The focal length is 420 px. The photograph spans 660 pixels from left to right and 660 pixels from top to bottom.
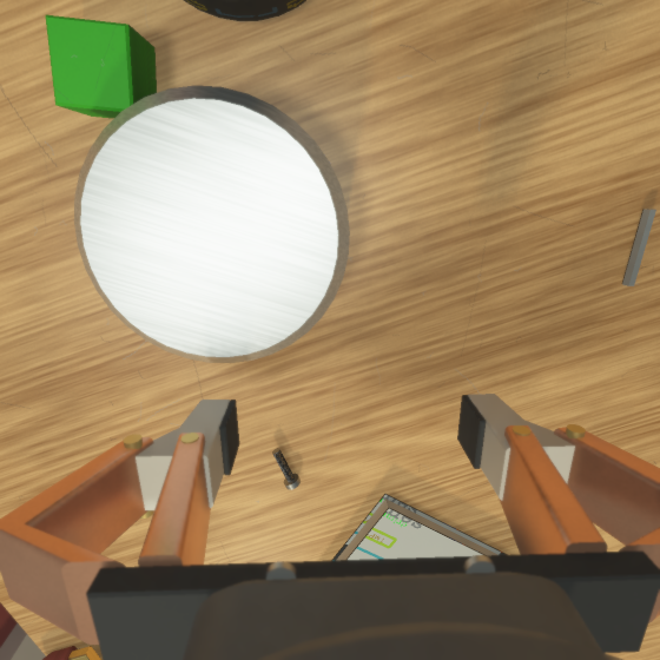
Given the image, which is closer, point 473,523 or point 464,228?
point 464,228

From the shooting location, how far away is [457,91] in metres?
0.15

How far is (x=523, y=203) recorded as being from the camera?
16.1cm

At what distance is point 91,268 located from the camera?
0.13 meters

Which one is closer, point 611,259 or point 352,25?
point 352,25

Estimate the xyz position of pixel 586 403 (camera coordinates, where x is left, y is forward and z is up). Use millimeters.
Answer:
(-118, 192, -34)

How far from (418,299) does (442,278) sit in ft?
0.04

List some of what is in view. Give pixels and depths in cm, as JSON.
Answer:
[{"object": "block", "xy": [99, 65], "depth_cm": 12.1}, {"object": "can", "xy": [211, 224], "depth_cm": 12.5}, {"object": "bolt", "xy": [286, 470], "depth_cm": 19.1}]

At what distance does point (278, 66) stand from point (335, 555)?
221 mm

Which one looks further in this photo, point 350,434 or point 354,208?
point 350,434

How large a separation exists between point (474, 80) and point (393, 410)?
0.13m

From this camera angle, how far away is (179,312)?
5.27 inches

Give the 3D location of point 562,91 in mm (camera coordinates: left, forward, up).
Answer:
(-83, 149, 86)

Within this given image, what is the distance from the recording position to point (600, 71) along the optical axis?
0.484ft

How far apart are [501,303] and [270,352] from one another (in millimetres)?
99

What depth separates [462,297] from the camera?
0.17 meters

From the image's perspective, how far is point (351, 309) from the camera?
0.566ft

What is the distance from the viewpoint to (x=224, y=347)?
138 millimetres
